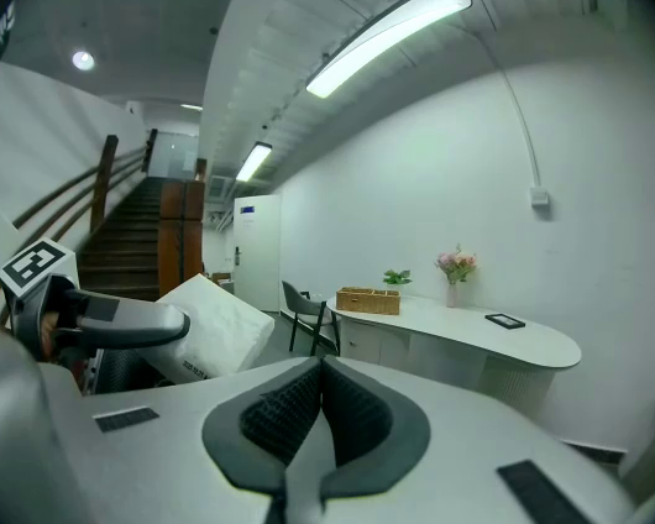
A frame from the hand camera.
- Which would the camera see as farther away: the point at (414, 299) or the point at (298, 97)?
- The point at (298, 97)
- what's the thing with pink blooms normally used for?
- Decorating a room
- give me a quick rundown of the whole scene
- A wide-angle gripper view of a white-walled indoor space with strip lights on the ceiling. A white counter with a woven basket, a green plant, pink flowers and a flat dark-framed item stands along the right wall, with a dark chair at its end. On the left, a dark staircase with brown railings goes up, and part of another robot arm or gripper with a black-and-white marker is in front of it.
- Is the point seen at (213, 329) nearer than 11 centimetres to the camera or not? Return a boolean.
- False
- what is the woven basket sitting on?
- A white counter with a rounded end
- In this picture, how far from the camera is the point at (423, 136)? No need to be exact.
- 114 centimetres
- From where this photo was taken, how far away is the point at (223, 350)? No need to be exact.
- 13 centimetres
